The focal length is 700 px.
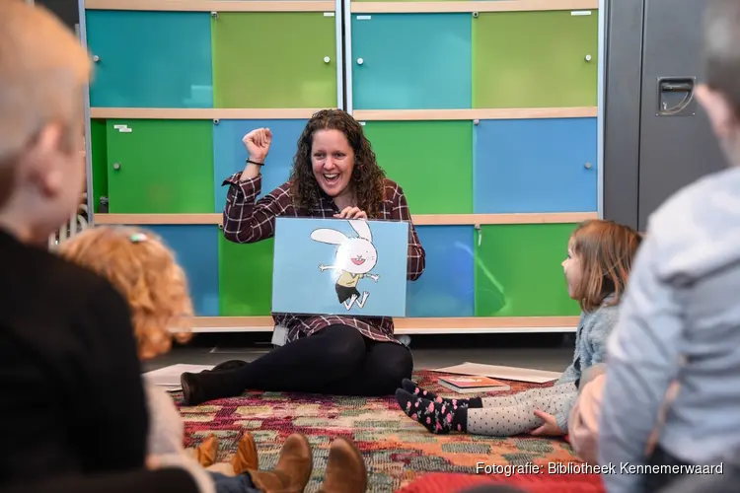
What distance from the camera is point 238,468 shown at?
1.21 metres

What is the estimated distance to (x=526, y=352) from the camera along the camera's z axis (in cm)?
286

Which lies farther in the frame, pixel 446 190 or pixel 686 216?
pixel 446 190

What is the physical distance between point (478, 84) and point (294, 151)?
779mm

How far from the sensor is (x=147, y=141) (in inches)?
110

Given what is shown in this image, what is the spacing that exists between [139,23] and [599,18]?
1803 mm

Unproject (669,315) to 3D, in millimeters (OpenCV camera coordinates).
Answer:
(286, 65, 667)

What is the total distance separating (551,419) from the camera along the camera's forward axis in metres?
1.52

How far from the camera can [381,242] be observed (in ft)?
6.89

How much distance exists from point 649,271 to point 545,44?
7.49 ft

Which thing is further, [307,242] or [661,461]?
[307,242]

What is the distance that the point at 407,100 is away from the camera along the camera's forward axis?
279 centimetres

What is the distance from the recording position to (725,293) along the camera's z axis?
65 cm

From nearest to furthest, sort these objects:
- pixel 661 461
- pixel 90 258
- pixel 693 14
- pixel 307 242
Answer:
1. pixel 661 461
2. pixel 90 258
3. pixel 307 242
4. pixel 693 14

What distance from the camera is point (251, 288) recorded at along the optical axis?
2838 millimetres

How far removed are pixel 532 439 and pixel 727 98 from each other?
41.0 inches

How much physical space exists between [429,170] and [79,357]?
7.74 ft

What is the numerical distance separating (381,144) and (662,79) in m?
1.13

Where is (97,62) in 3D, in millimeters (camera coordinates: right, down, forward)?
(-1077, -726, 2760)

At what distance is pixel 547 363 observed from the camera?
2604 mm

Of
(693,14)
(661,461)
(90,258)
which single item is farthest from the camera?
(693,14)

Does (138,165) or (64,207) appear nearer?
(64,207)

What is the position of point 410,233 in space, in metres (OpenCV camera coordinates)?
(0.13, -0.04, 2.21)
